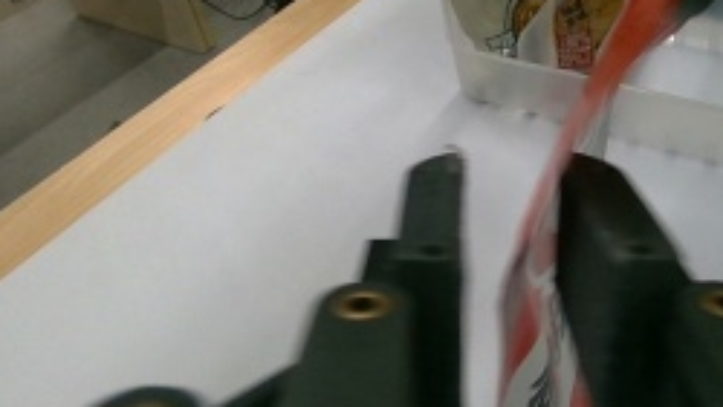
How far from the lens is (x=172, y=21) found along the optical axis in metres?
1.71

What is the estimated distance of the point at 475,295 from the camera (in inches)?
13.08

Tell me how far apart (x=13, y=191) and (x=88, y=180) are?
111.3 cm

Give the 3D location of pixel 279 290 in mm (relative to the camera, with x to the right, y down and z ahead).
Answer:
(-44, 48, 362)

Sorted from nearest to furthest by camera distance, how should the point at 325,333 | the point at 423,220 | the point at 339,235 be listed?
1. the point at 325,333
2. the point at 423,220
3. the point at 339,235

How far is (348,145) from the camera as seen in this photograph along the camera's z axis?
1.435 ft

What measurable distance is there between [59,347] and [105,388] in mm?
44

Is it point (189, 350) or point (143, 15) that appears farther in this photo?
point (143, 15)

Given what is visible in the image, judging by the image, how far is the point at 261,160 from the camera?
442 mm

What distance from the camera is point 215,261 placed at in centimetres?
38.6

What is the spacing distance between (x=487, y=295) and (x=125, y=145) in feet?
1.06

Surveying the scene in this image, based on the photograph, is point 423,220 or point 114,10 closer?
point 423,220

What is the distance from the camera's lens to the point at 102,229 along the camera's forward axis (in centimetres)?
42.2

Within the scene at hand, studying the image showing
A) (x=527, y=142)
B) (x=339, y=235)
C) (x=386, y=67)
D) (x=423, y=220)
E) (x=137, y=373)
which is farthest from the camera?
(x=386, y=67)

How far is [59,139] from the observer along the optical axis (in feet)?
5.13

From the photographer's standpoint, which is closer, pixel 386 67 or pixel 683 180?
pixel 683 180

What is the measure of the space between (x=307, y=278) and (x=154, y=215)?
0.12 meters

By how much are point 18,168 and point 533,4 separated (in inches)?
54.89

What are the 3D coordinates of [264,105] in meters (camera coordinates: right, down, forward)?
(-0.071, -0.075, 0.486)

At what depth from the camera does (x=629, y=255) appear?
0.07 m

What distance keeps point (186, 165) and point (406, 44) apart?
198 mm

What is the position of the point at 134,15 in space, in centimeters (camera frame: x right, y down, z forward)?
(-61.8, -52.2, 180.0)

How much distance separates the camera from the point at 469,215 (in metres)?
0.37
